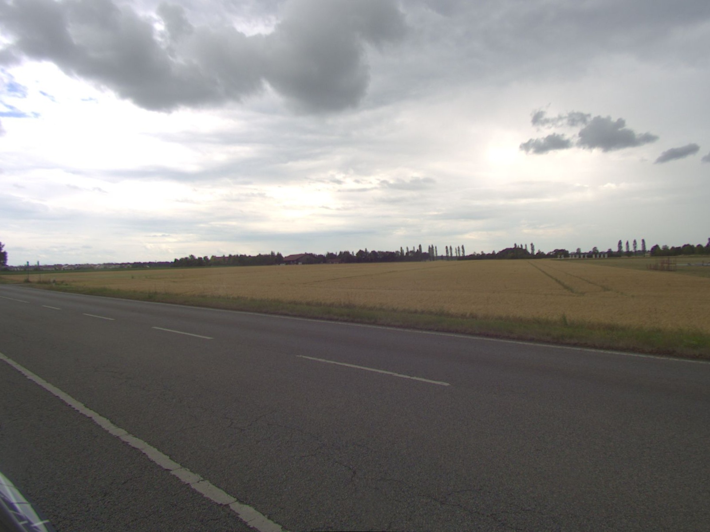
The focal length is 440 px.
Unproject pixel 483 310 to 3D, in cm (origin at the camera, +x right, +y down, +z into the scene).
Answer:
(429, 146, 1485)

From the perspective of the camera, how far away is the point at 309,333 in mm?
10498

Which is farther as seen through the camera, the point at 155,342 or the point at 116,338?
the point at 116,338

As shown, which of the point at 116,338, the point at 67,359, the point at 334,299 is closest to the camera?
the point at 67,359

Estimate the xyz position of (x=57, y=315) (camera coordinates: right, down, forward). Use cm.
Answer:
(-1056, 172, 1574)

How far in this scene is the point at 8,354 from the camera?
806 centimetres

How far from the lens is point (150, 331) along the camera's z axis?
434 inches

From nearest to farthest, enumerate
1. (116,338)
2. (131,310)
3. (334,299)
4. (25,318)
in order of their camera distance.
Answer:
(116,338) → (25,318) → (131,310) → (334,299)

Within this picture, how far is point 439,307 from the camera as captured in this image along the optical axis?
16.0 m

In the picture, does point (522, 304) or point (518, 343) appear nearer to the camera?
point (518, 343)

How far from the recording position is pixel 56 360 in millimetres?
7503

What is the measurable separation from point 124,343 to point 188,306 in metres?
10.4

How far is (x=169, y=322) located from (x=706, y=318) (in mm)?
15198

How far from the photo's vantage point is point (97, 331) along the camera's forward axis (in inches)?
441

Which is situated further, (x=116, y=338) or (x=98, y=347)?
(x=116, y=338)

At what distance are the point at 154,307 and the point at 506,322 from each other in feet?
48.4

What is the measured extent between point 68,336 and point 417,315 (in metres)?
9.03

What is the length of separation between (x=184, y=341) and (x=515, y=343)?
6.86 m

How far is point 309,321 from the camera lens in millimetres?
13054

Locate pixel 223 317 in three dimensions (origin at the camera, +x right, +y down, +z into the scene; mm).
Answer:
(-4251, 1633, 14365)

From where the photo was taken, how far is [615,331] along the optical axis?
30.6ft

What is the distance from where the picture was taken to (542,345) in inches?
334

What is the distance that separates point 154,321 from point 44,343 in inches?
163
